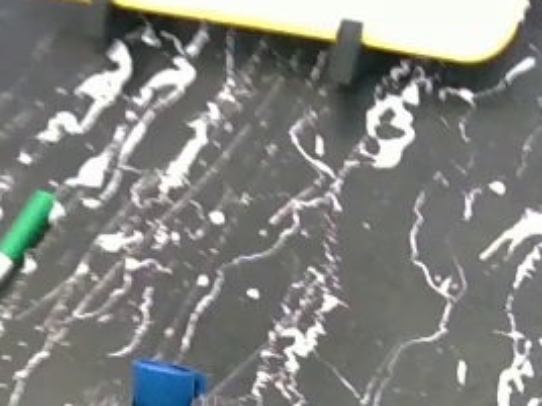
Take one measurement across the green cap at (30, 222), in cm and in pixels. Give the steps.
Actual size ≈ 4.0 cm
Edge pixels: (8, 255), (52, 193)
Size in pixels = sqrt((52 - 8)^2 + (255 - 193)^2) = 76 px
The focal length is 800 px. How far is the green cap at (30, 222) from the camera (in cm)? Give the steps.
Depth = focal length * actual size / size in pixels = 800 * 4.0 / 76 = 42.1 cm
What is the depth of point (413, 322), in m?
0.356
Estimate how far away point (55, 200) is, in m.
0.433
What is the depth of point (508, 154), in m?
0.380
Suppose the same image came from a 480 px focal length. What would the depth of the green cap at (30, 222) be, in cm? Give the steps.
Depth = focal length * actual size / size in pixels = 480 * 4.0 / 76 = 25.3 cm
